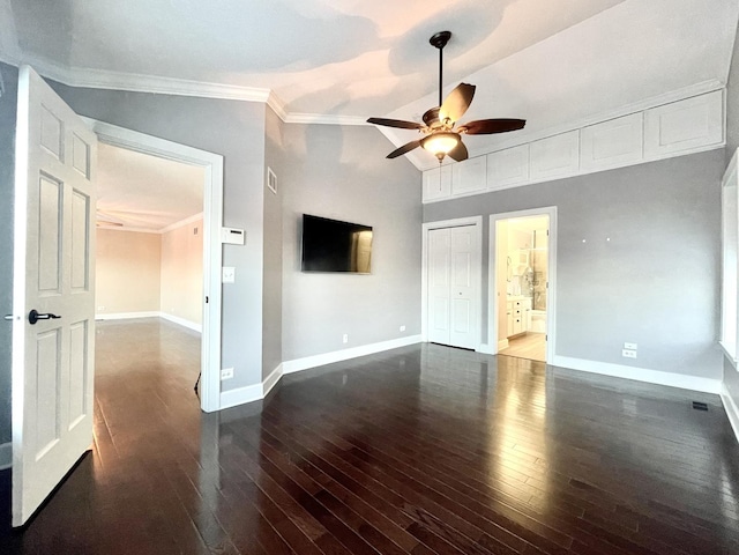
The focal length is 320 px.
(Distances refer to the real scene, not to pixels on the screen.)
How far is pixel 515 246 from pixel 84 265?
7.10 meters

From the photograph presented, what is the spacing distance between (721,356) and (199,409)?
17.2 feet

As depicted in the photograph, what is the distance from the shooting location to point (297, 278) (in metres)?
4.04

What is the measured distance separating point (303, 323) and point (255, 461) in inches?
83.4

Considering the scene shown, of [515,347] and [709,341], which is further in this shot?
[515,347]

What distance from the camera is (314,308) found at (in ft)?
13.9

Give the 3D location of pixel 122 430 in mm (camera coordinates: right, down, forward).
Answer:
(-1898, 1178, 2496)

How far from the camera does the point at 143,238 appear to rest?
9.22 m

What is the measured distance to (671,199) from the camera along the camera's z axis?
3.63 m

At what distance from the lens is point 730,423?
268 centimetres

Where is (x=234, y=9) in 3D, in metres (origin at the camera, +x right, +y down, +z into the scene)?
(-0.88, -1.76, 2.13)

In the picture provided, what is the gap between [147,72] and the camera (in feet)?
8.40

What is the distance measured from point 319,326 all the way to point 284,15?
10.5 ft

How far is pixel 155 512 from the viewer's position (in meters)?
1.63

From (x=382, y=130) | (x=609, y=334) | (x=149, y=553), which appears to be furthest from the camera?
(x=382, y=130)

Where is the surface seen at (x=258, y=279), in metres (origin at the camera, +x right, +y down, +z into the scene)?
(-1.08, 0.02, 3.13)

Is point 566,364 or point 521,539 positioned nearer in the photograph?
point 521,539

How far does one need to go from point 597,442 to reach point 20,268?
3.64 metres

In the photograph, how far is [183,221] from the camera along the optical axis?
314 inches

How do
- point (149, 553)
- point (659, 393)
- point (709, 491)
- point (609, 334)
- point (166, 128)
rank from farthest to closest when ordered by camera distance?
point (609, 334) > point (659, 393) > point (166, 128) > point (709, 491) > point (149, 553)

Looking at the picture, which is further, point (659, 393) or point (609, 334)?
point (609, 334)

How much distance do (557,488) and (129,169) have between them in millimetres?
5564

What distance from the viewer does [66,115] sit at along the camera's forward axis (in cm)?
188
